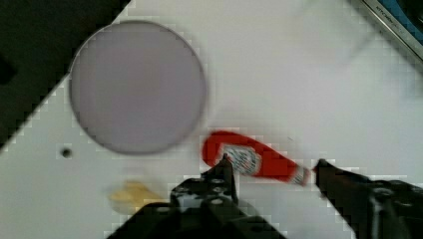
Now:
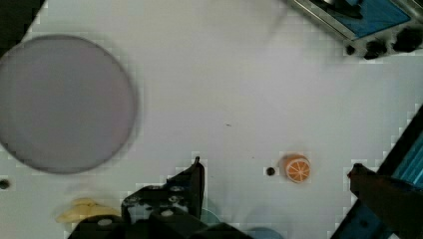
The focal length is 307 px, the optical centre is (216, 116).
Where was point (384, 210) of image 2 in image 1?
on the gripper
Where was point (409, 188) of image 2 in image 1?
on the gripper
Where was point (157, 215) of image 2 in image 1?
on the gripper
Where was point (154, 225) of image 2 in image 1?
on the gripper
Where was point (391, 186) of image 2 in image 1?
on the gripper
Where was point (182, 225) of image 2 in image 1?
on the gripper
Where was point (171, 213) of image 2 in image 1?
on the gripper
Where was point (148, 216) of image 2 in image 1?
on the gripper
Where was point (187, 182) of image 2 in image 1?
on the gripper
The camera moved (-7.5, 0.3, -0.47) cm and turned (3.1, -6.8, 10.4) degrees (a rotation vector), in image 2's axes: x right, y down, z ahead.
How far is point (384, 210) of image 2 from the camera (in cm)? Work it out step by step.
In image 1: it moves with the camera, so can't triangulate
Depth by eye: about 13.6 cm
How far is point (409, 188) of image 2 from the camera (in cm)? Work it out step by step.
In image 1: it moves with the camera, so can't triangulate
Depth by eye: about 12.6 cm
